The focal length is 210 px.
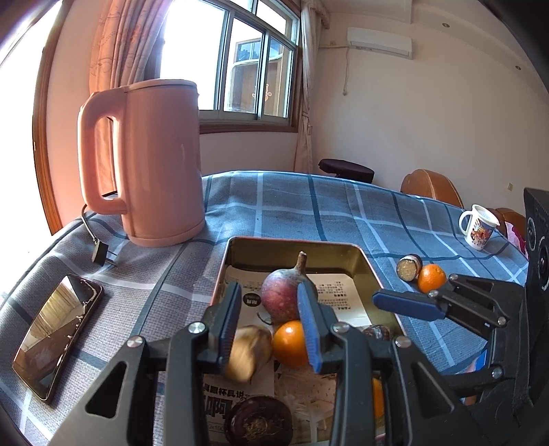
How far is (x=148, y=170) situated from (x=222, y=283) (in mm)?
175

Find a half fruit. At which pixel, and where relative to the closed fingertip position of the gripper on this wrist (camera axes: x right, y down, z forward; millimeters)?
(409, 268), offset (192, 11, 107)

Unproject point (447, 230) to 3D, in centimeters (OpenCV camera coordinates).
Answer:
(47.4, -1.2, 40.3)

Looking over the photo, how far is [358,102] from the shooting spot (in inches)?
77.43

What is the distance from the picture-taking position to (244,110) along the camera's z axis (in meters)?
1.526

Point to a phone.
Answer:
[57, 335]

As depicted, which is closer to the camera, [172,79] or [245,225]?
[172,79]

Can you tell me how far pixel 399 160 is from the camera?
2.023 meters

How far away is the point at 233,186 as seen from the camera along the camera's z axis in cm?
39.6

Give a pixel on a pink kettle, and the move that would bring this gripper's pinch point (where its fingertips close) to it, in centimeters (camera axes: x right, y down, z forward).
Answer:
[150,161], offset (-14.8, -12.8, 9.3)

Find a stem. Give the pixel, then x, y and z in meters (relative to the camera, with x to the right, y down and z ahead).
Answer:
(301,262), at (0.030, 0.024, 0.184)

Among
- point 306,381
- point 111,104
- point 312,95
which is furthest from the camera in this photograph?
point 312,95

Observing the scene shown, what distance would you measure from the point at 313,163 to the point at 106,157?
92.84 inches

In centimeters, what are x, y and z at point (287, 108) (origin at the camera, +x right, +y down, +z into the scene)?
(20.4, -138.7, 199.8)

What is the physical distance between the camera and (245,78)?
4.475ft

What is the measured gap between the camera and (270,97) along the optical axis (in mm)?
1788

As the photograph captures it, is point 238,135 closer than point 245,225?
No

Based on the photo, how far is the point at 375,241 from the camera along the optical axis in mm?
323

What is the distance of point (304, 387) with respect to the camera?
12.8 cm

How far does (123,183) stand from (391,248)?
418 mm

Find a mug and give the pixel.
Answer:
(478, 231)

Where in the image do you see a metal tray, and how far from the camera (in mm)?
(294, 245), 229 mm

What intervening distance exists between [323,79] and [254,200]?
2575 millimetres
